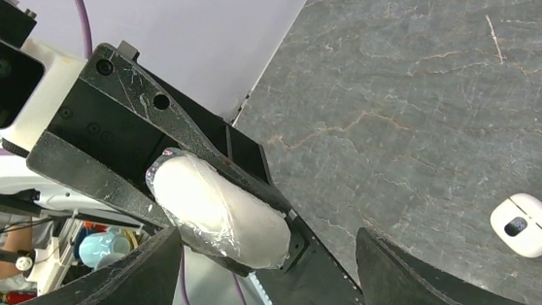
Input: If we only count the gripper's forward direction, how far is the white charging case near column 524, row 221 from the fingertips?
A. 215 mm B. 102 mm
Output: B
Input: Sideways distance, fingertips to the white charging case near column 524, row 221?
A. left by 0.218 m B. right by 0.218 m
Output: B
